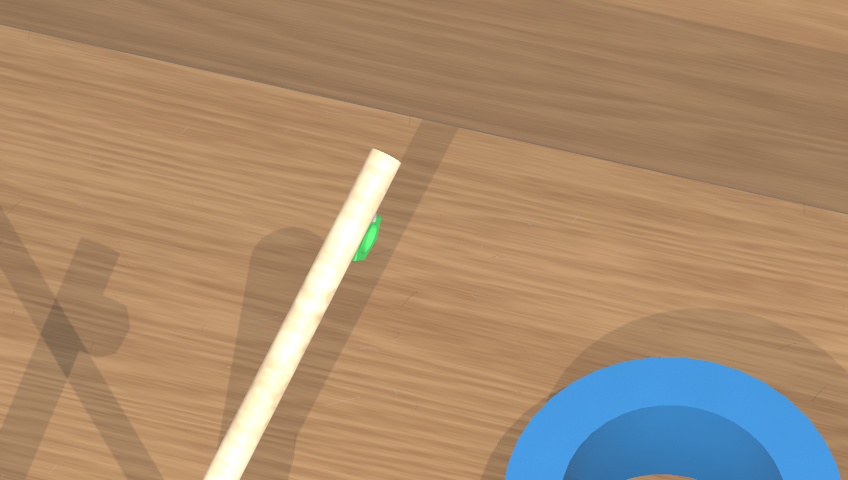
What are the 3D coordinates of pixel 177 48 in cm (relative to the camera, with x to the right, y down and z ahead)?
(-12.1, -9.4, 161.2)

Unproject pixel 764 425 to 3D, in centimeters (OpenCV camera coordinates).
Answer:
(11.5, 6.3, 111.1)

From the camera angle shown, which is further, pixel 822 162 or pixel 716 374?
pixel 822 162

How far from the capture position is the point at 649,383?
3.675ft

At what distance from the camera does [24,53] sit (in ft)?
4.127

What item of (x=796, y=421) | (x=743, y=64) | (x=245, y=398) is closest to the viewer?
(x=245, y=398)

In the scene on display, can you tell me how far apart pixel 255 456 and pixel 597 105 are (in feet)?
1.453

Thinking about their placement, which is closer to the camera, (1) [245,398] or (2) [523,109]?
(1) [245,398]

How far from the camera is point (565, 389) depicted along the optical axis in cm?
111.9

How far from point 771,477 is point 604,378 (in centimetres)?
6.6

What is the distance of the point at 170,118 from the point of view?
1.241 m

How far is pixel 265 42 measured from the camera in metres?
1.587

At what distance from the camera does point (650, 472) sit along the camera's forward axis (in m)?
1.154

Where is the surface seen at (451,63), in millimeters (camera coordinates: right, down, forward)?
(13, -84, 1560)

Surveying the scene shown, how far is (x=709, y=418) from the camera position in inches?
43.99

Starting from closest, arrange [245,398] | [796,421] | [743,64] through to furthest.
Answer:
[245,398] < [796,421] < [743,64]

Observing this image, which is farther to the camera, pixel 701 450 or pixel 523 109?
pixel 523 109

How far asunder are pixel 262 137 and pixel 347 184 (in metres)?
0.039

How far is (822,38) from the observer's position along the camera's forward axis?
4.812 ft

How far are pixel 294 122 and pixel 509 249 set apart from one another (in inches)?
3.89

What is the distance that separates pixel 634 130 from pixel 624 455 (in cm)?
44.5

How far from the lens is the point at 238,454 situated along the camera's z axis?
0.846m
